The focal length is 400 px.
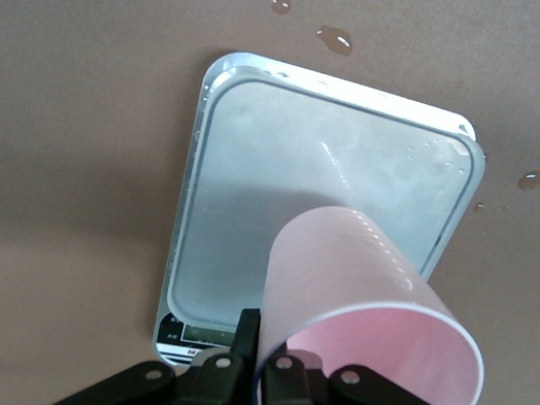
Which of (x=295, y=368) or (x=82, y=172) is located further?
(x=82, y=172)

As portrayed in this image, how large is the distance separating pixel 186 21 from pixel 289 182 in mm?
94

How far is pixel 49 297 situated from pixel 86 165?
99 millimetres

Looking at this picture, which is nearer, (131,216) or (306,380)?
(306,380)

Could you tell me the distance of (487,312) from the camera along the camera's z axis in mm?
289

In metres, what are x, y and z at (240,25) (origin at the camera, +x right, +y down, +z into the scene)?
(-0.015, -0.088, 0.198)

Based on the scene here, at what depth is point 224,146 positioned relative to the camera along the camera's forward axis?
0.609ft

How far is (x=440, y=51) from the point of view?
0.677ft

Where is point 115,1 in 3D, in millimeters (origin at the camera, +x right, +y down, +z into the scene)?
(-73, -96, 191)

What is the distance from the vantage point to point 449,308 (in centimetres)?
28.5

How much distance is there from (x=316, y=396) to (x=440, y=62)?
0.591 ft

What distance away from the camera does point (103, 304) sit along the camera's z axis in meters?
0.269

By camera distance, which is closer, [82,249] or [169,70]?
[169,70]

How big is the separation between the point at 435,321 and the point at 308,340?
0.060 meters

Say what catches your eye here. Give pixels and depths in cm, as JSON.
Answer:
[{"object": "grey scale", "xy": [266, 213], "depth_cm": 20.1}, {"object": "pink cup", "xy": [368, 306], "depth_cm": 11.8}]

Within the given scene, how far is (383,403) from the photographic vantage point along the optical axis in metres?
0.100

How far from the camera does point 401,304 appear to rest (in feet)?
0.390

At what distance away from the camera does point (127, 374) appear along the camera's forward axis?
11.6 cm
